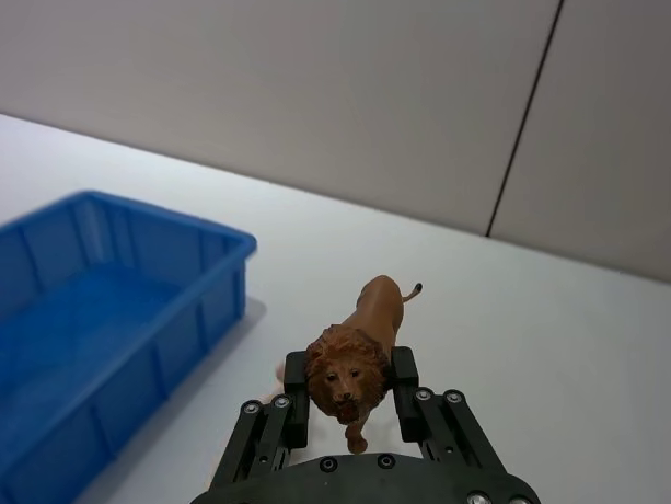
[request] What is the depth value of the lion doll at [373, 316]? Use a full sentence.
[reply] In camera coordinates, the lion doll at [373, 316] has a depth of 6.7 inches.
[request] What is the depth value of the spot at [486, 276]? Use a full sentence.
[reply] In camera coordinates, the spot at [486, 276] has a depth of 17.9 inches.
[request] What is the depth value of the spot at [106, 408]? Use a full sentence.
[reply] In camera coordinates, the spot at [106, 408] has a depth of 9.1 inches.
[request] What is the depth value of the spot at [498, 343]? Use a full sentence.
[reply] In camera coordinates, the spot at [498, 343] has a depth of 14.6 inches.
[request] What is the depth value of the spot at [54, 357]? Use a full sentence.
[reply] In camera coordinates, the spot at [54, 357] has a depth of 12.2 inches.
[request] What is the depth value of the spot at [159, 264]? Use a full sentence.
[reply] In camera coordinates, the spot at [159, 264] has a depth of 15.2 inches.
